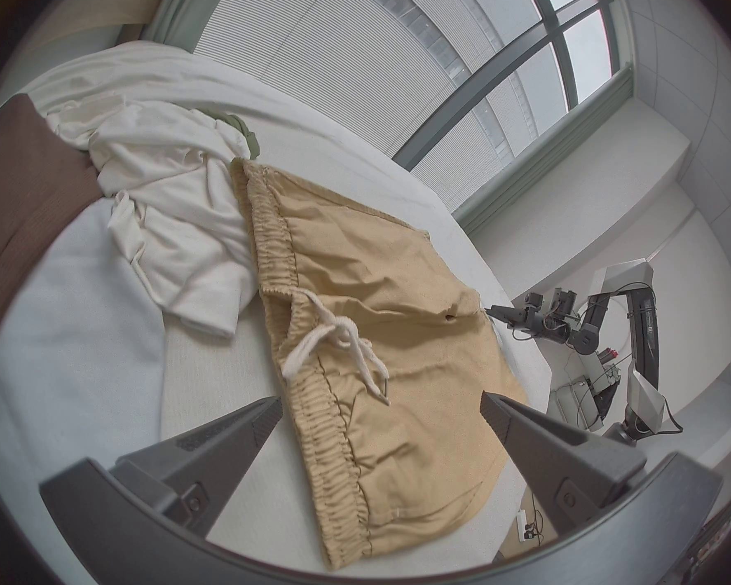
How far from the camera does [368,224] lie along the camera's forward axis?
0.36m

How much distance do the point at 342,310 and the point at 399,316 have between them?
6.9cm

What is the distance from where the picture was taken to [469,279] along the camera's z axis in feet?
1.92

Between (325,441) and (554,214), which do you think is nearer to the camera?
(325,441)

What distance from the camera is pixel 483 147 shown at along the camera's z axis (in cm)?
127.5

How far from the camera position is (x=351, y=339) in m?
0.14

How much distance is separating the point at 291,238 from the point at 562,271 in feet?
7.64

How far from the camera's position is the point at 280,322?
14.1 cm

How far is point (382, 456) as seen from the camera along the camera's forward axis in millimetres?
121

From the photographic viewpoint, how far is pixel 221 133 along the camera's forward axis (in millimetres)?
180

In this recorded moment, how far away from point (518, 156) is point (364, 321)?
6.704 feet

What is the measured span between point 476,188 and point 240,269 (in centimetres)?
201.1

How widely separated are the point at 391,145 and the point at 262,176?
1406mm

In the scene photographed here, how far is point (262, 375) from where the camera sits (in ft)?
0.43

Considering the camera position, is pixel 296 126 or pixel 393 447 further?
pixel 296 126

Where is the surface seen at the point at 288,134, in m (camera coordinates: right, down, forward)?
(-0.169, -0.337, 0.381)

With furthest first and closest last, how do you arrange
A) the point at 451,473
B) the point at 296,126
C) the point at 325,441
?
the point at 296,126, the point at 451,473, the point at 325,441

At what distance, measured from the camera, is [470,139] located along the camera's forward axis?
3.987ft

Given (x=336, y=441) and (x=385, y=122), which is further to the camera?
(x=385, y=122)

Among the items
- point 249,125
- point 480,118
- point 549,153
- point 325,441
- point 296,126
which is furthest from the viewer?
point 549,153

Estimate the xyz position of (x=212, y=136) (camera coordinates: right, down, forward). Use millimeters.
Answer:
(-153, -153, 155)

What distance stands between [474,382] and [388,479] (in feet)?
0.77

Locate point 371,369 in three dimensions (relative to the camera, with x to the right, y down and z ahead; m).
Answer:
(0.005, 0.067, 0.180)
